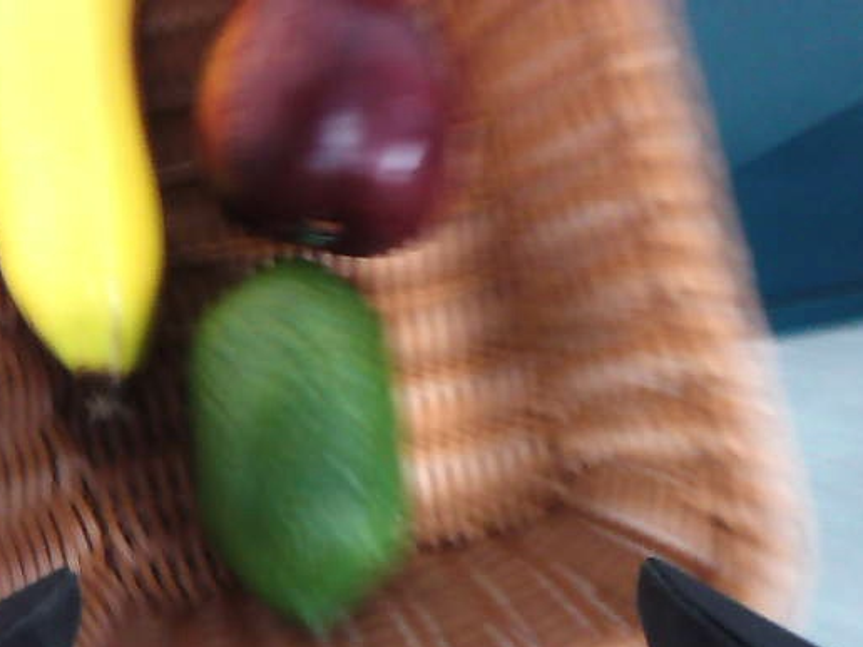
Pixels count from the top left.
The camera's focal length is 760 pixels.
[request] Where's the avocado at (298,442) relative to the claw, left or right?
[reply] From what I can see, left.
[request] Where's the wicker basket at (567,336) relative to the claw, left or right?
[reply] From what I can see, right.
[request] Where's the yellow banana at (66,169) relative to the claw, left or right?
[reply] From what I can see, left.
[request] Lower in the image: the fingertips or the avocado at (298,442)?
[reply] In the image, the fingertips appear lower than the avocado at (298,442).
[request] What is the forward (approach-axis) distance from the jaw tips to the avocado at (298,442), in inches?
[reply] About 1.7in, forward only.
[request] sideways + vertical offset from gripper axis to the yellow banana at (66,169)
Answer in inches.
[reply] It's 2.7in to the left and 2.4in up in the gripper's frame.
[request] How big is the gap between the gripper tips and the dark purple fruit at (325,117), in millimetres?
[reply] I'd put it at 100mm.
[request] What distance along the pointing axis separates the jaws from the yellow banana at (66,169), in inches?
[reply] 2.9in.
